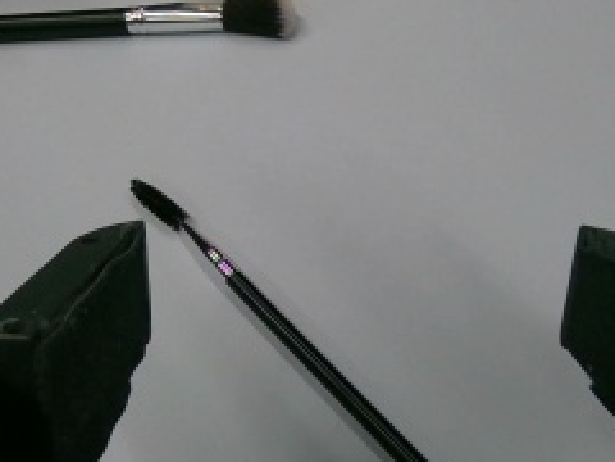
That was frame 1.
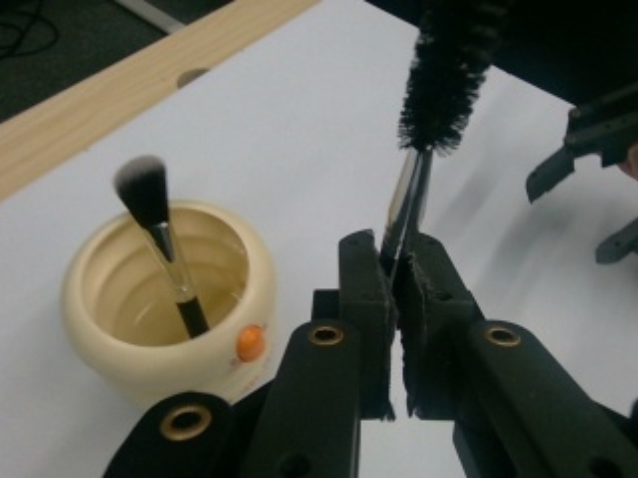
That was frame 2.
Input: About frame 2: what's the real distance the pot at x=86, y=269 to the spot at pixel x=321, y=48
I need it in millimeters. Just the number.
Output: 386
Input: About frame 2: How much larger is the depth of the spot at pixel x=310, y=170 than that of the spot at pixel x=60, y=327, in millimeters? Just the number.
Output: 99
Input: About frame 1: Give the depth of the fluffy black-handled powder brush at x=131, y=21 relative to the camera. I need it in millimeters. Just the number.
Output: 258
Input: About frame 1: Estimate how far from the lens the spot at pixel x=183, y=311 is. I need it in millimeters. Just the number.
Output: 173
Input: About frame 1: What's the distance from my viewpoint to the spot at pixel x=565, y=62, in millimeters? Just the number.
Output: 238
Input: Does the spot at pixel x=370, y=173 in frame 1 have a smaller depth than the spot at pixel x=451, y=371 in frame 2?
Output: no
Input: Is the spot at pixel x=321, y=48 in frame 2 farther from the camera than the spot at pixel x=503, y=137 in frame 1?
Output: yes
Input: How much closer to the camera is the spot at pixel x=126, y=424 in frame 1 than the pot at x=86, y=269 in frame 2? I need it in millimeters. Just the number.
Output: 64
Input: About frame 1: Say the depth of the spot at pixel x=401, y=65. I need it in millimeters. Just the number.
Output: 241
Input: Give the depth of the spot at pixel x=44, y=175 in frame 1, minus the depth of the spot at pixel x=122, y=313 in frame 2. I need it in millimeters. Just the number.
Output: -60
